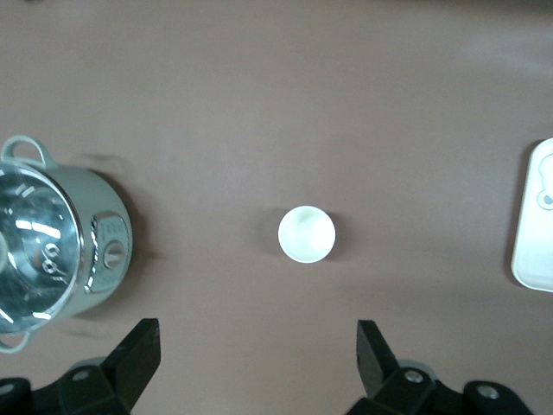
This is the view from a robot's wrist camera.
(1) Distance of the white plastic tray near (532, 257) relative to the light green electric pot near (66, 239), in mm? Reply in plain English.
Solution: 705 millimeters
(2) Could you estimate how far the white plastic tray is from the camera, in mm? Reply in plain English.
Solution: It's 487 millimeters away.
